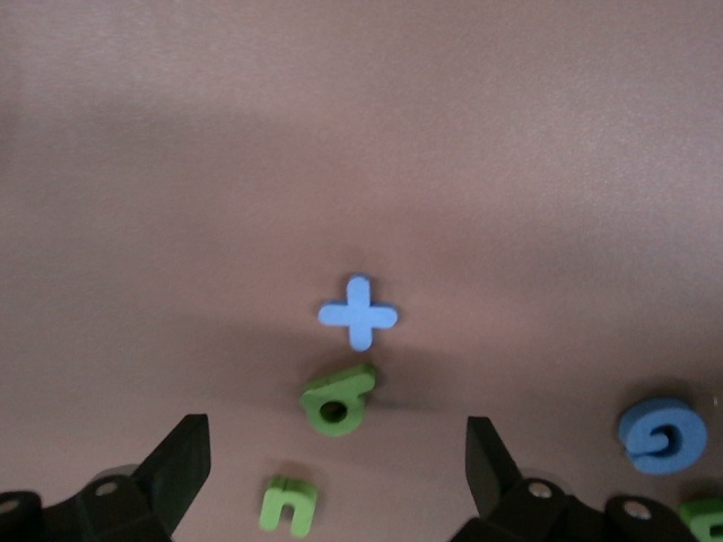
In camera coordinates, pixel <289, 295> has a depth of 17 cm.
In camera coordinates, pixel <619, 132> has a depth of 15 cm.
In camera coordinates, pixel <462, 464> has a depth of 19 cm.
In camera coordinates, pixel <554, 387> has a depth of 18 cm.
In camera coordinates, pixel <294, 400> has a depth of 19 cm.
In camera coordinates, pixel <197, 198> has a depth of 16 cm.
